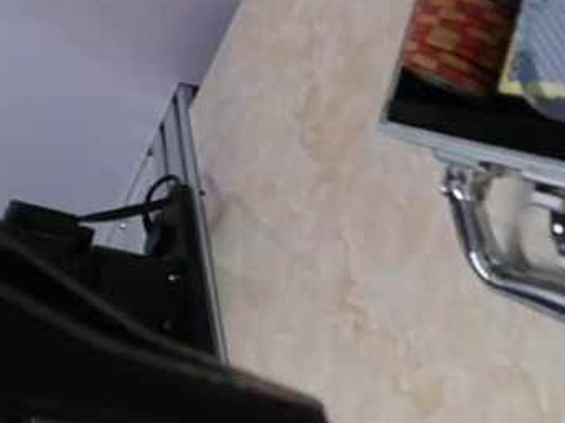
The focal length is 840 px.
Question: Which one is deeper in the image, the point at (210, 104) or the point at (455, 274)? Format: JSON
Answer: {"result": "point at (210, 104)"}

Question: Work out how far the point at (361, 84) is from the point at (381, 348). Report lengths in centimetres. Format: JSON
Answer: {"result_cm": 13.6}

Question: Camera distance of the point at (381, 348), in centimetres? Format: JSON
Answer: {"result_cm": 33.7}

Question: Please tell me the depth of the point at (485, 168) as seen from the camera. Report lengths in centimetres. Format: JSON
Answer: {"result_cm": 25.3}

